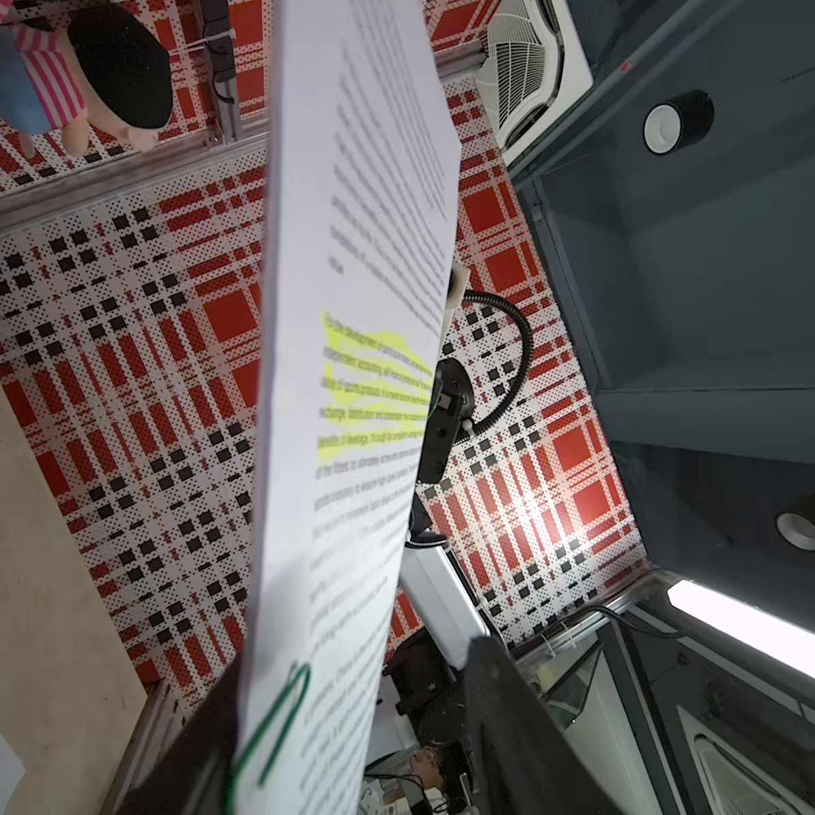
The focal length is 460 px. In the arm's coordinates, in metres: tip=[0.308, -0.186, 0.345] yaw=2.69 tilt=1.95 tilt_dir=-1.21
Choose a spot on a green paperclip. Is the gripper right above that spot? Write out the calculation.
Green paperclip: pixel (272, 727)
Spot straight below the gripper: (322, 692)
Gap right in the picture ~ -0.001 m
Gap up in the picture ~ -0.018 m
Picture right, in the arm's axes = (cos(yaw), sin(yaw)) = (cos(2.69), sin(2.69)) = (-0.900, 0.436)
Picture up, in the arm's axes = (-sin(yaw), cos(yaw)) = (-0.436, -0.900)
Move = gap right * picture right + gap up * picture up = -0.001 * (-0.900, 0.436) + (-0.018) * (-0.436, -0.900) = (0.009, 0.016) m
Goal = tip + move = (0.308, -0.186) + (0.009, 0.016) = (0.317, -0.170) m
Distance to move = sqrt(0.009**2 + 0.016**2) = 0.018 m
Lined up (within 0.02 m)? 0.018 < 0.02, so yes
